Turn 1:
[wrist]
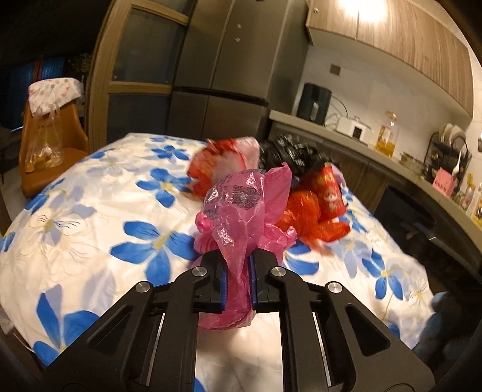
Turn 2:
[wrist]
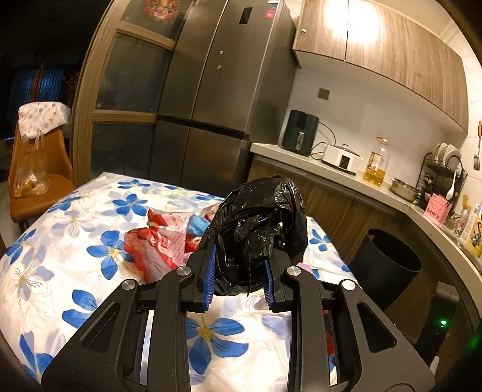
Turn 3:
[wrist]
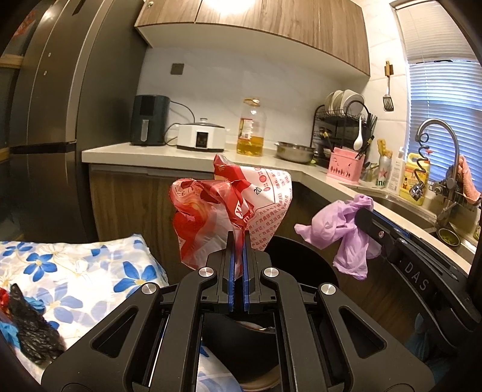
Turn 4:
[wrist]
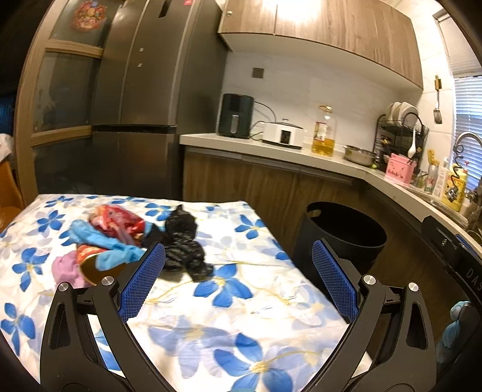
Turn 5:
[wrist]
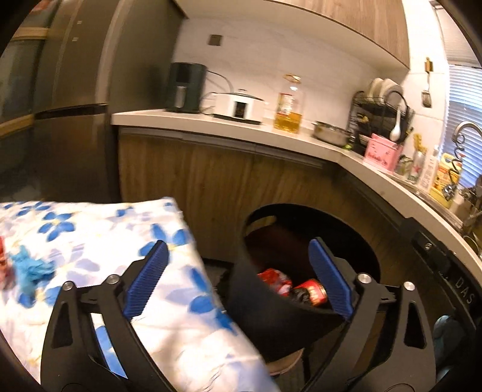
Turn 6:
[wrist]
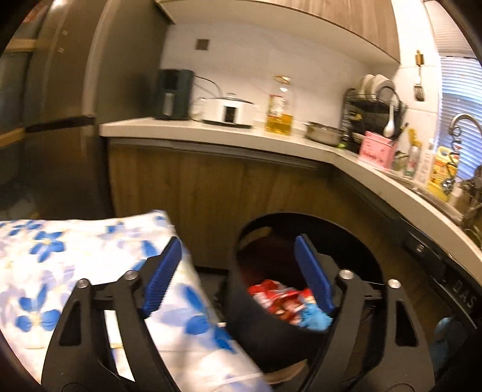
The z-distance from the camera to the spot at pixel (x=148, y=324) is 0.158 metres.
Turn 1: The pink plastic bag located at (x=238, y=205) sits 0.097 metres from the camera.
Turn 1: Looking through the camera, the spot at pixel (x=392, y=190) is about 0.479 metres away.
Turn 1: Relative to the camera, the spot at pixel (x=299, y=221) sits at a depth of 0.217 metres.
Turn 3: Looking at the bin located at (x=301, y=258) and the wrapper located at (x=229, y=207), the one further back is the bin.
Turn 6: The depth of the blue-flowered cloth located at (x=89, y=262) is 0.208 metres.
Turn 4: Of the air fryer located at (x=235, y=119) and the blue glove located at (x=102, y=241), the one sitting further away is the air fryer.
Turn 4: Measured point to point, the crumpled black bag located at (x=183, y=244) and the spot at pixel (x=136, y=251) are 0.084 metres apart.
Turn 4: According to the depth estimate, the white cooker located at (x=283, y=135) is 1.031 metres from the camera.
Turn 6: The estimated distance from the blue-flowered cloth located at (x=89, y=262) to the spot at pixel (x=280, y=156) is 0.664 metres.
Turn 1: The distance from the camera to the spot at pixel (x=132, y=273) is 0.127 metres.
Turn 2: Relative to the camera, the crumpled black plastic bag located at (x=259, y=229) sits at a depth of 0.103 metres.
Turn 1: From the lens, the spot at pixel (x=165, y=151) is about 0.409 metres away.
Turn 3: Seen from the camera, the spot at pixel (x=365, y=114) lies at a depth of 0.897 metres.
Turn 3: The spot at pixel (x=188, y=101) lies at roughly 1.090 metres from the camera.
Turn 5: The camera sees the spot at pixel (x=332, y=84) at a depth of 1.005 metres.
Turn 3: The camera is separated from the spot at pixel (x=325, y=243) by 0.131 metres.
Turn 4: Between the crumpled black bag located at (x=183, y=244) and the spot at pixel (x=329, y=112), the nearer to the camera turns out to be the crumpled black bag located at (x=183, y=244).
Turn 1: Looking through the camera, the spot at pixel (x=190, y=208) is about 0.234 metres away.
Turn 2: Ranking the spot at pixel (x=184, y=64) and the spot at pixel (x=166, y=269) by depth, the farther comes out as the spot at pixel (x=184, y=64).
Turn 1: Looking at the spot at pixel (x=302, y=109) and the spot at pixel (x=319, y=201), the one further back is the spot at pixel (x=302, y=109).
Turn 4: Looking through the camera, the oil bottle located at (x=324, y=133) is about 1.057 metres away.
